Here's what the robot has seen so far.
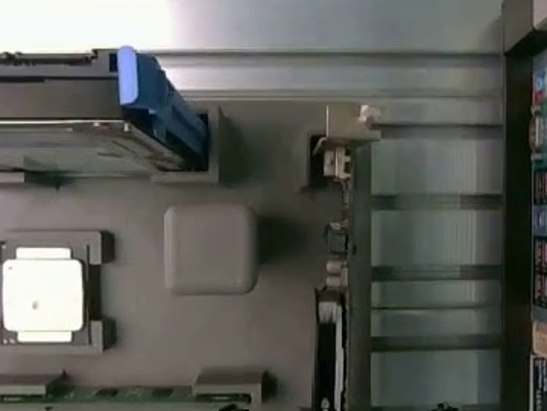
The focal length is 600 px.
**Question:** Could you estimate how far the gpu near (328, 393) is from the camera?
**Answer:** 250 millimeters

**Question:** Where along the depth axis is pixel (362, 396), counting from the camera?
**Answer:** 324 millimeters

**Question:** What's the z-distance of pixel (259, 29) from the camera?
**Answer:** 339 millimeters

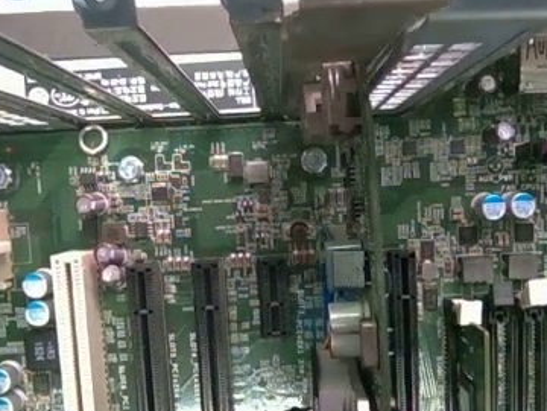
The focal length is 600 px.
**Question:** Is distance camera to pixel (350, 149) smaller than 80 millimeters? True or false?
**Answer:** false

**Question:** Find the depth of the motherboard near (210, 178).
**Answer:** 195 millimeters

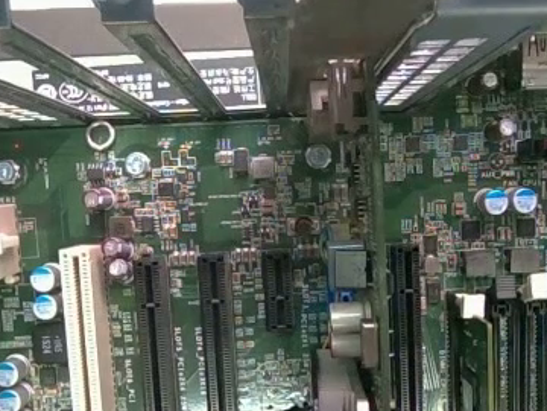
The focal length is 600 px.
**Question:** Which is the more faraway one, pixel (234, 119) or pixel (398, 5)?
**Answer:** pixel (234, 119)

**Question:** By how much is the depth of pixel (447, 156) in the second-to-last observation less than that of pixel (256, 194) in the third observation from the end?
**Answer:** 139 millimeters

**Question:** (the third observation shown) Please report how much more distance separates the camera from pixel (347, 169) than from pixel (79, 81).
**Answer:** 62 millimeters

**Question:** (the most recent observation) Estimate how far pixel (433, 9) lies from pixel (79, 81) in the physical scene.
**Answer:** 80 millimeters

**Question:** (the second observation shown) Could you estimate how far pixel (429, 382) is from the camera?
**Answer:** 193 millimeters

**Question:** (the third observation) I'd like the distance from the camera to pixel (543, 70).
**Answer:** 179 millimeters

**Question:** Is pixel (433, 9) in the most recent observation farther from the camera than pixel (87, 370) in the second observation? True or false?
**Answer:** false

